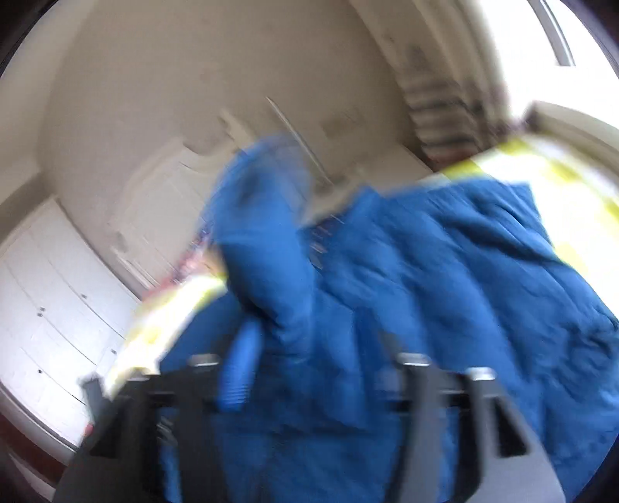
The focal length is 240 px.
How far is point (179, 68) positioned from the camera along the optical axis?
741 millimetres

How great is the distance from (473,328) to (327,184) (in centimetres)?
94.7

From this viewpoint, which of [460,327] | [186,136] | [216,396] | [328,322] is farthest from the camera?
[186,136]

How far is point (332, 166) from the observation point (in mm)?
1002

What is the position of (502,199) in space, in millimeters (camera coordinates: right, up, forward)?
(184, 53, 167)

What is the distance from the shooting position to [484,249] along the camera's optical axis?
0.497 ft

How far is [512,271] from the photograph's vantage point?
12.2cm

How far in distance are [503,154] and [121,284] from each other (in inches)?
101.79

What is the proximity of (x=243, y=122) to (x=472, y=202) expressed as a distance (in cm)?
98.8

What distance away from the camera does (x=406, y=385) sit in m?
0.064

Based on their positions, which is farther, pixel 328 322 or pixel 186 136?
pixel 186 136

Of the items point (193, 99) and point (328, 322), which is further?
point (193, 99)

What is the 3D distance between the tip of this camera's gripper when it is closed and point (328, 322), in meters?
0.080

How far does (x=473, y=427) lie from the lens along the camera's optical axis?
0.044 meters

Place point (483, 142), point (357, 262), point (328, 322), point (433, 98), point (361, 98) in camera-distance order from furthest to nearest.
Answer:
point (361, 98) → point (433, 98) → point (483, 142) → point (357, 262) → point (328, 322)

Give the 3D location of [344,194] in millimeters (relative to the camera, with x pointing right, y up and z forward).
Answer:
(130, 219, 839)

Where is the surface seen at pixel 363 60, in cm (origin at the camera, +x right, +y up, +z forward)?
(21.9, 77.4, 69.9)

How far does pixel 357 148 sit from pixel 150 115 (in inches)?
41.96

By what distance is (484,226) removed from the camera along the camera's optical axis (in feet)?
0.517

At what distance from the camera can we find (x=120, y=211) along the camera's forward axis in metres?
1.223

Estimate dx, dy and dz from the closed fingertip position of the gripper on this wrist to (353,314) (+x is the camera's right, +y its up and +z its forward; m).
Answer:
(0.038, -0.015, 0.071)

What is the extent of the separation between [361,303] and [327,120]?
0.910 m

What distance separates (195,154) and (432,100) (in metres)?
1.025

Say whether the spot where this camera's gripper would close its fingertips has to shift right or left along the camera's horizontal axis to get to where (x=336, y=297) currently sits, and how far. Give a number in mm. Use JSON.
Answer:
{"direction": "right", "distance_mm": 26}

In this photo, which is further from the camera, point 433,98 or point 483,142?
point 433,98

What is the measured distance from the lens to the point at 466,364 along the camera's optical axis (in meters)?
0.113

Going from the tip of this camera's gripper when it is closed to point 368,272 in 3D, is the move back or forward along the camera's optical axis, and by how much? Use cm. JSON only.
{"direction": "forward", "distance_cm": 9.2}
